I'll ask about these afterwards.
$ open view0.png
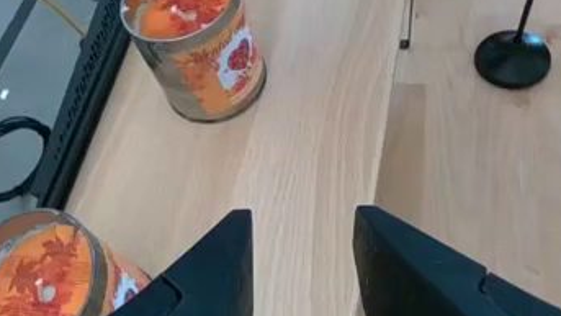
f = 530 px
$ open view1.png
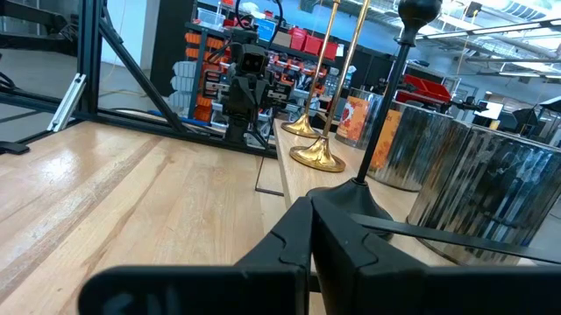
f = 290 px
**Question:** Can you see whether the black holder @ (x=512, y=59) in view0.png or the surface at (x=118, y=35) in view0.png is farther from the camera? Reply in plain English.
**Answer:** The surface at (x=118, y=35) in view0.png is the farther one.

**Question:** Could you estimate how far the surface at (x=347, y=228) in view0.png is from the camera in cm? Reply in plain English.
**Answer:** Approximately 32.1 centimeters.

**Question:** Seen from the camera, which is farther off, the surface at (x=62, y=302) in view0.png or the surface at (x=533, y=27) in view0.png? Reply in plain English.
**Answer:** The surface at (x=533, y=27) in view0.png, it's more distant.

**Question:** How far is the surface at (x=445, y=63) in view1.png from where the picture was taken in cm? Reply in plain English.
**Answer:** Its depth is about 446.4 centimeters.

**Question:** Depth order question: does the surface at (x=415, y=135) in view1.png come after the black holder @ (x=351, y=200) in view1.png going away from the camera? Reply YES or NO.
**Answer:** YES

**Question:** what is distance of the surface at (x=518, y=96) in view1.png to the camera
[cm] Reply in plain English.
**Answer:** 425.7 centimeters, roughly.

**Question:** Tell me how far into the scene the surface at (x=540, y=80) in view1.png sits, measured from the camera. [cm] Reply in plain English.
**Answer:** Close to 419.5 centimeters.

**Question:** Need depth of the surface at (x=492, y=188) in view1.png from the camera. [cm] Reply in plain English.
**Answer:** Roughly 17.2 centimeters from the viewpoint.

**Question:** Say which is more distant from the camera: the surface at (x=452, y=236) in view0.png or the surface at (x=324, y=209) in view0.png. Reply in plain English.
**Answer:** The surface at (x=452, y=236) in view0.png is farther.

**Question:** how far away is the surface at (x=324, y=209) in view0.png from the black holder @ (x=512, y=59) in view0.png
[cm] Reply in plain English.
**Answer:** My estimate is 30.4 centimeters.

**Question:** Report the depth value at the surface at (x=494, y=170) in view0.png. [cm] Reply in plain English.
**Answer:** 48.2 centimeters or so.

